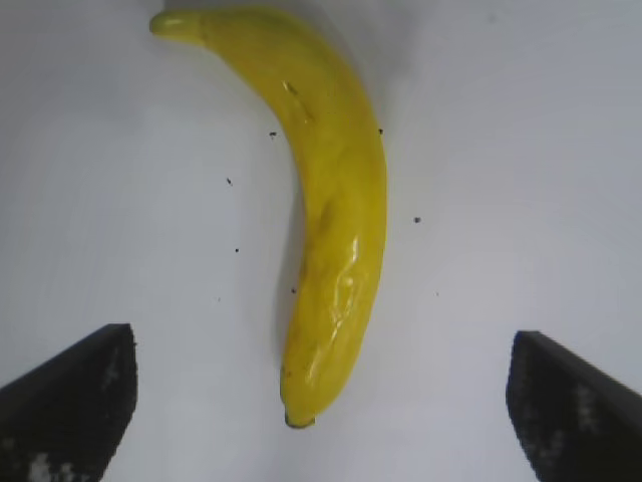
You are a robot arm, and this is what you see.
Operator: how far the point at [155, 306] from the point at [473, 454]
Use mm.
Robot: 175
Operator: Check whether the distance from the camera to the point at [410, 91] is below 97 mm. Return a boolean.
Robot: false
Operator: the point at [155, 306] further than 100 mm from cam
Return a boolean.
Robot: true
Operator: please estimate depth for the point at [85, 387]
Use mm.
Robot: 97
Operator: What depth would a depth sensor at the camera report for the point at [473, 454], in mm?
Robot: 263
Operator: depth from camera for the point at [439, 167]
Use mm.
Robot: 233
